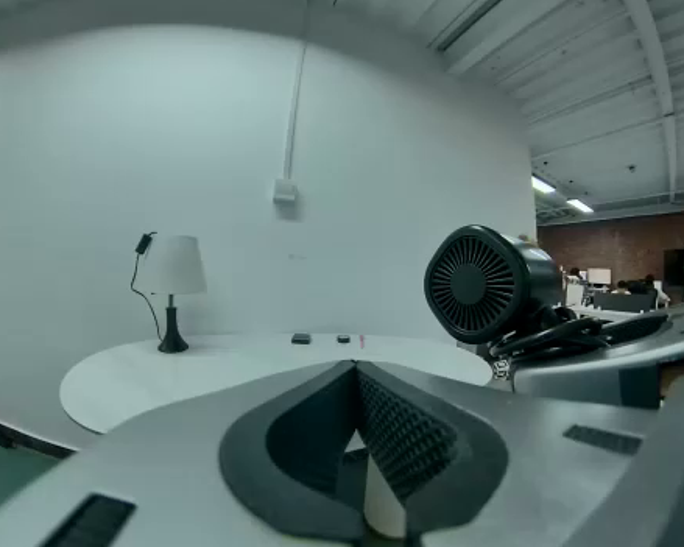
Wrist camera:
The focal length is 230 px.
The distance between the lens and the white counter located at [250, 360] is 0.662 m.
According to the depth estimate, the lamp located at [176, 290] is 0.572 m from the camera.
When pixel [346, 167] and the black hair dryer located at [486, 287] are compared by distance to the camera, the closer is the black hair dryer located at [486, 287].
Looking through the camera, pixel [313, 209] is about 0.955 m away.
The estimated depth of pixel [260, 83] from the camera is 0.818 m.
